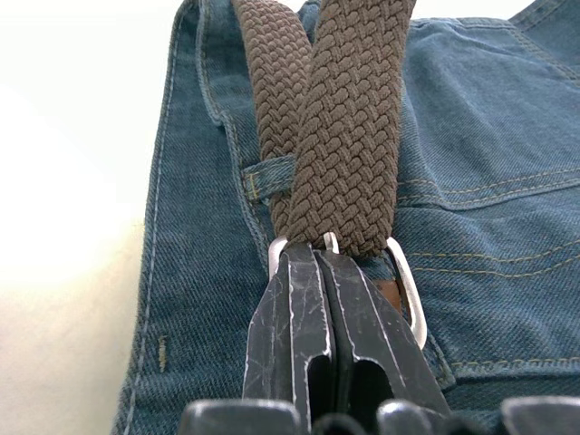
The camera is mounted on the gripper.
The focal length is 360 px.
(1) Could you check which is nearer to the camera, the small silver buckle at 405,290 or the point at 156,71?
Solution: The small silver buckle at 405,290
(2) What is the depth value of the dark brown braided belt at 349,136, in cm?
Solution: Around 10.0 centimetres
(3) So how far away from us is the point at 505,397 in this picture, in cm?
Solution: Around 9.1 centimetres
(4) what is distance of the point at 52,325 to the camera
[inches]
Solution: Around 3.9 inches
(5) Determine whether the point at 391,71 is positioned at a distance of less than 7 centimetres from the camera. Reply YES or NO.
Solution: NO
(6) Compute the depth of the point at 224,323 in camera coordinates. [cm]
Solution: Around 9.6 centimetres
